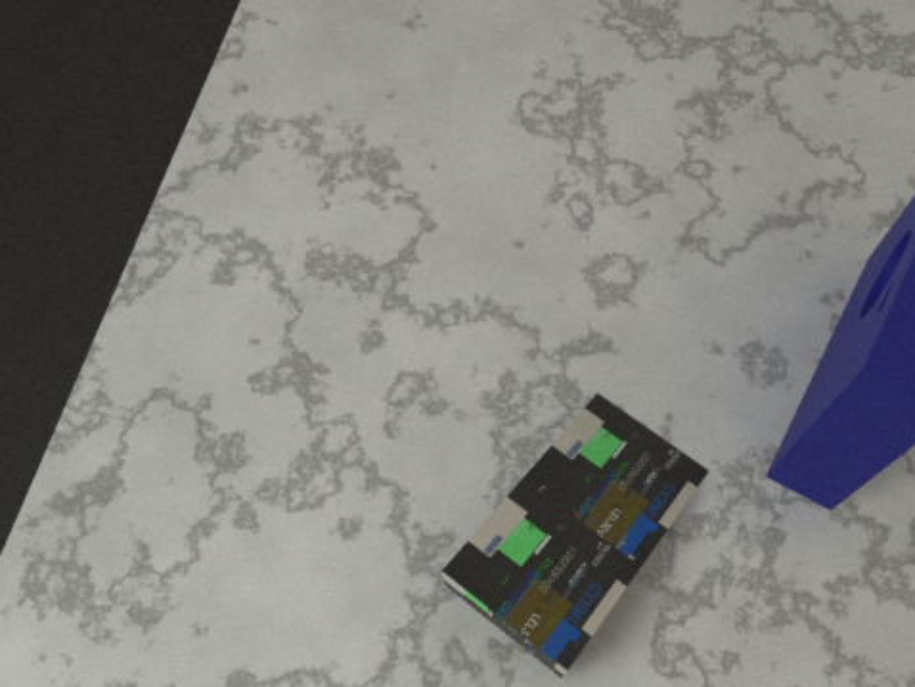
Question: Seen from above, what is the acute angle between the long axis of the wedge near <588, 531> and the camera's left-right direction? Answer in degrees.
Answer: 51°

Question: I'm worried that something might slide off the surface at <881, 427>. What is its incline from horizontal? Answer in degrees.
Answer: 90°

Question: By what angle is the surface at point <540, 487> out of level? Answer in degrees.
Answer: 15°

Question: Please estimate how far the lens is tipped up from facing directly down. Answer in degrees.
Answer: 26°

